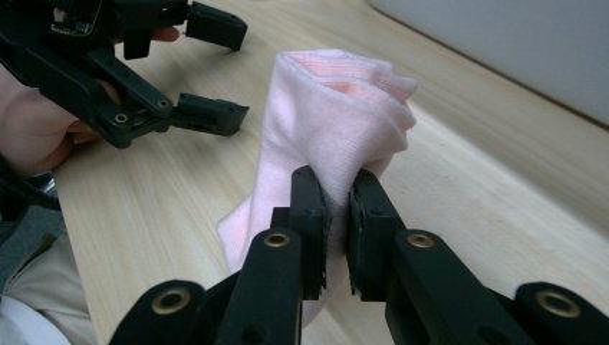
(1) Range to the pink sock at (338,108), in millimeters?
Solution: 83
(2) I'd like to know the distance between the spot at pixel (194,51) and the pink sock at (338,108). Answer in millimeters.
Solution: 218
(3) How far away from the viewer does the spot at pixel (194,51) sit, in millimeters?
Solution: 258
